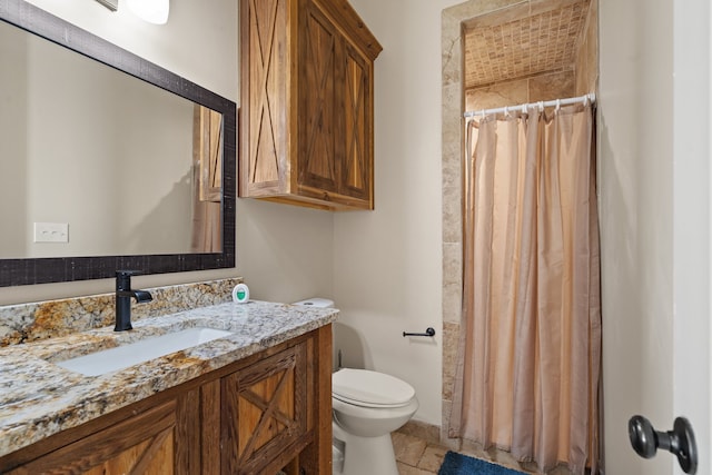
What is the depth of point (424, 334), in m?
1.973
